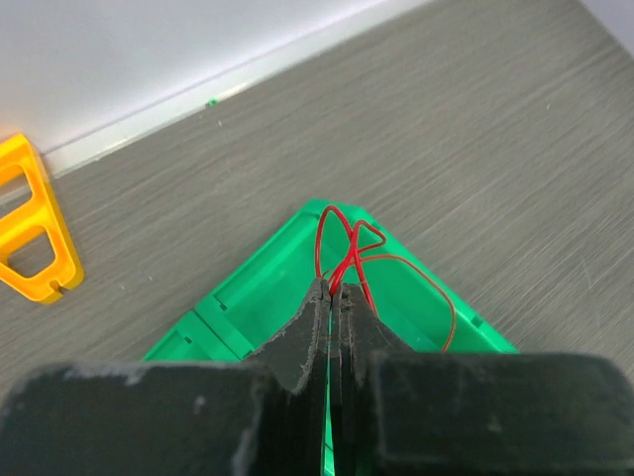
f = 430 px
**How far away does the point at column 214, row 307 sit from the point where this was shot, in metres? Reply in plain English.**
I'd estimate 0.289 metres.

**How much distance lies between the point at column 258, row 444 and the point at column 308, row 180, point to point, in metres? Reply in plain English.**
Roughly 0.349 metres.

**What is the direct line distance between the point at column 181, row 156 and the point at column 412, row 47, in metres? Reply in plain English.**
roughly 0.255 metres

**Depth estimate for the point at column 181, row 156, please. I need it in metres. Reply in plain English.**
0.373 metres.

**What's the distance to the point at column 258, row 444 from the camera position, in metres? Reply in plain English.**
Around 0.032 metres.

